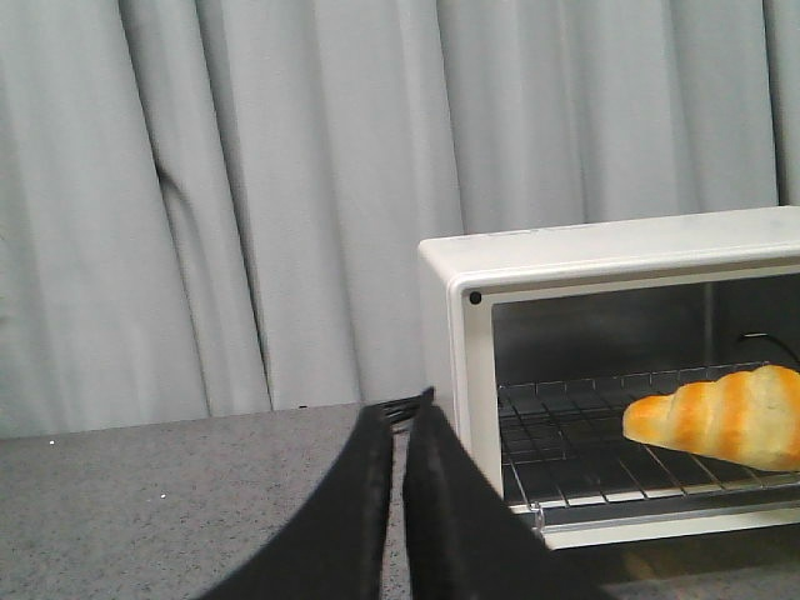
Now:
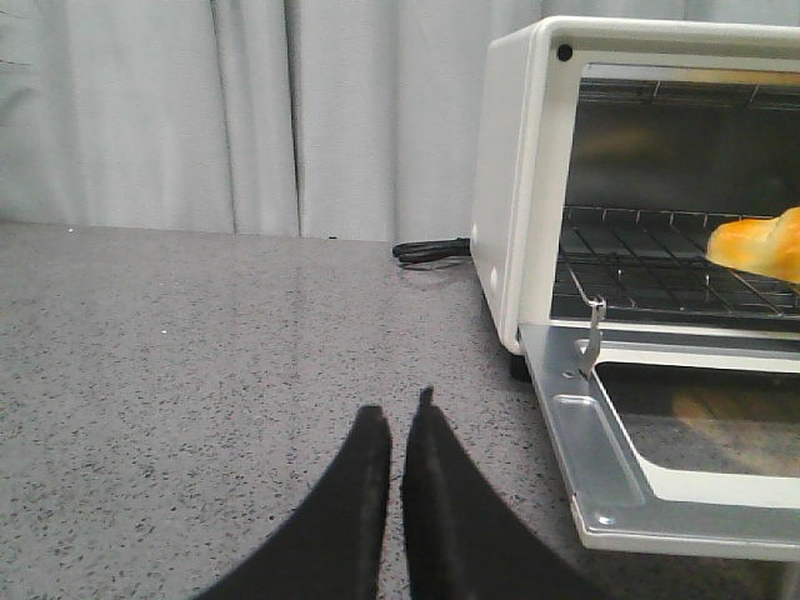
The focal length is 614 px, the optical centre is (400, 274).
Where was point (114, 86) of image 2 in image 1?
[83, 302]
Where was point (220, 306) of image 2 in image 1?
[208, 518]
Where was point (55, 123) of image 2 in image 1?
[29, 342]
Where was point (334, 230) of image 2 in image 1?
[303, 398]
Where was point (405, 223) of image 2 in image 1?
[368, 380]
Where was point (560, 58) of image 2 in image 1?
[472, 302]
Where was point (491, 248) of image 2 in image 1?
hidden
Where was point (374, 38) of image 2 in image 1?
[317, 229]
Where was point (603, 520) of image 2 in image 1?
out of view
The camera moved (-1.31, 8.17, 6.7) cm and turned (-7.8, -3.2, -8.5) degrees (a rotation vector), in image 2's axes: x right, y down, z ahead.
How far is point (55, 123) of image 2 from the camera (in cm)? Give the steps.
Match in image 1: (29, 342)
Lens distortion: small
Without the rotation = (29, 342) rotated by (7.8, 3.2, 8.5) degrees = (75, 206)
Parallax in y = 206 - 123 = 83 px
Pixels from centre = 206 - 274 = -68 px
Depth = (focal length × move down - pixels from centre × move ahead) / parallax = (614 × 8.17 - (-68) × 6.7) / 83 = (5016.38 - (-455.6)) / 83 = 5471.98 / 83 = 65.9 cm
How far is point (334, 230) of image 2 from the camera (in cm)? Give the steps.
Match in image 1: (303, 398)
Lens distortion: small
Without the rotation = (303, 398) rotated by (7.8, 3.2, 8.5) degrees = (328, 300)
Parallax in y = 300 - 230 = 70 px
Pixels from centre = 300 - 274 = 26 px
Depth = (focal length × move down - pixels from centre × move ahead) / parallax = (614 × 8.17 - 26 × 6.7) / 70 = (5016.38 - 174.2) / 70 = 4842.18 / 70 = 69.2 cm
